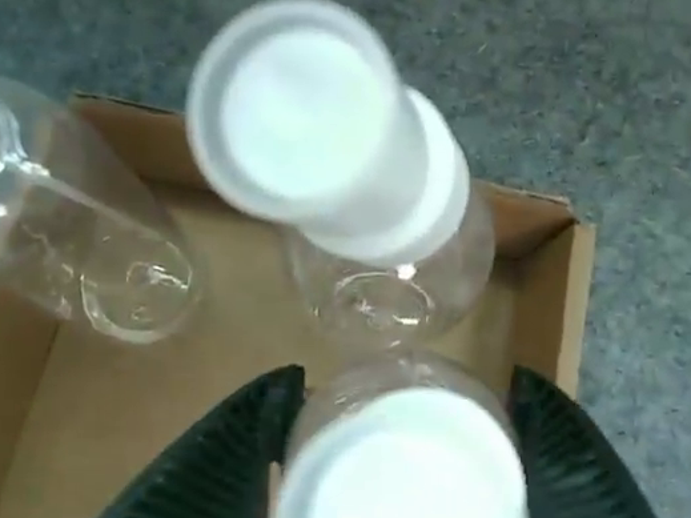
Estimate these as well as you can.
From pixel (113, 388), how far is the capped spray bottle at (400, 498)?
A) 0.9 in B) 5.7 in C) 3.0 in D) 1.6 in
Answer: B
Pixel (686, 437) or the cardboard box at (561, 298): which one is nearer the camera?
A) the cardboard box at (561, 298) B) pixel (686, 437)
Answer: A
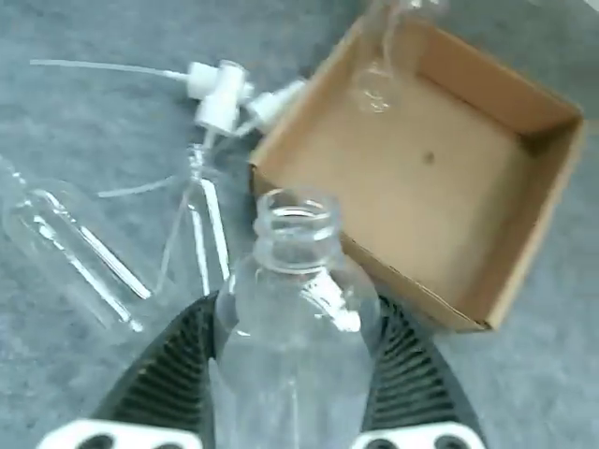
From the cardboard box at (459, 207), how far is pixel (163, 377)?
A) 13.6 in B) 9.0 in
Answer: B
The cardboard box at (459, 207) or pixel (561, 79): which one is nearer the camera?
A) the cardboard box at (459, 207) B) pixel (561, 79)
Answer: A
